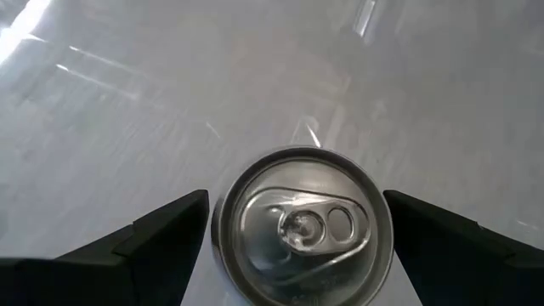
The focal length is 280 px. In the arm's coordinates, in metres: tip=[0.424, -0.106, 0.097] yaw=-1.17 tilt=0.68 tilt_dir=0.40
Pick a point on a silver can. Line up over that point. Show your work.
Silver can: pixel (303, 224)
Spot straight below the gripper: (299, 203)
Error right in the picture ≈ 0.000 m
Error up in the picture ≈ -0.010 m
Picture right, in the arm's axes = (cos(yaw), sin(yaw)) = (cos(-1.17), sin(-1.17)) = (0.390, -0.921)
Picture up, in the arm's axes = (-sin(yaw), cos(yaw)) = (0.921, 0.390)
Move = error right × picture right + error up × picture up = 0.000 × (0.390, -0.921) + (-0.010) × (0.921, 0.390) = (-0.009, -0.004) m
Target = tip + move = (0.424, -0.106) + (-0.009, -0.004) = (0.415, -0.110) m
Distance to move = √((-0.009)² + (-0.004)²) = 0.010 m
Lined up before moving (within 0.02 m)? 0.010 < 0.02, so yes
